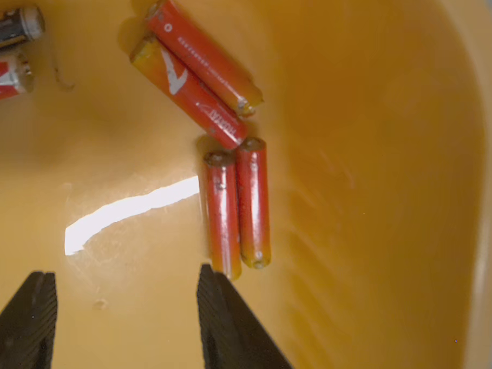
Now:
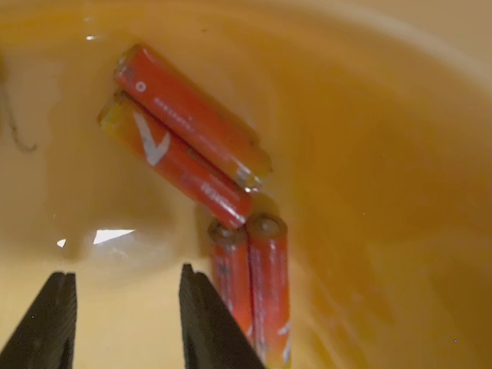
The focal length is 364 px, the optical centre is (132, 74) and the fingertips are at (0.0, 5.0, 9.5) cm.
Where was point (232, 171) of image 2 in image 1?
[233, 100]
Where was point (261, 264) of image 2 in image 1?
[246, 178]
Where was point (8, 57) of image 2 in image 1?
[53, 11]
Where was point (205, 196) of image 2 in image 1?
[212, 122]
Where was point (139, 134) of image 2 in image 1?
[165, 67]
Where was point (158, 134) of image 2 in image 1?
[178, 68]
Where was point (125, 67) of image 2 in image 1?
[157, 12]
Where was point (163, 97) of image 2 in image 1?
[184, 37]
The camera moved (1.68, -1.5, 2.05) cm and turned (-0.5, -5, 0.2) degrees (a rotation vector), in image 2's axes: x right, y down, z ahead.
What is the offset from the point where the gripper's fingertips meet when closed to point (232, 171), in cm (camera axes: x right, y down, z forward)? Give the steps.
In image 1: (233, 100)
Lens distortion: small
Corrected for the turn = (233, 100) rotated by (0.5, 5, -0.2) degrees = (268, 97)
Shift in y = 97 - 171 = -74 px
Pixels from centre = 97 - 74 = 23 px
Depth = (focal length * move down - pixels from centre * move ahead) / shift = (364 * (-1.5) - 23 * 2.05) / (-74) = (-546 - 47.15) / (-74) = -593.15 / (-74) = 8.0 cm
Right of the camera = (x - centre x) * depth / focal length = (232 - 132) * 8.0 / 364 = 2.2 cm
Down from the camera = (y - centre y) * depth / focal length = (171 - 74) * 8.0 / 364 = 2.1 cm
Offset = (right, down, depth) - fingertips = (2.2, 2.1, 8.0) - (0.0, 5.0, 9.5) = (2.2, -2.9, -1.5) cm
Is that point where the fingertips would close? no
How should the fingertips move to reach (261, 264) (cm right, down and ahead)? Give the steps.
In image 1: (246, 178)
Lens distortion: small
Corrected for the turn = (246, 178) rotated by (0.5, 5, -0.2) degrees = (282, 177)
Shift in y = 177 - 264 = -87 px
Pixels from centre = 177 - 74 = 103 px
Depth = (focal length * move down - pixels from centre * move ahead) / shift = (364 * (-1.5) - 103 * 2.05) / (-87) = (-546 - 211.15) / (-87) = -757.15 / (-87) = 8.7 cm
Right of the camera ~ 3.1 cm
Down from the camera ~ 4.2 cm
Offset = (right, down, depth) - fingertips = (3.1, 4.2, 8.7) - (0.0, 5.0, 9.5) = (3.1, -0.8, -0.8) cm
Is that point where the fingertips would close? maybe
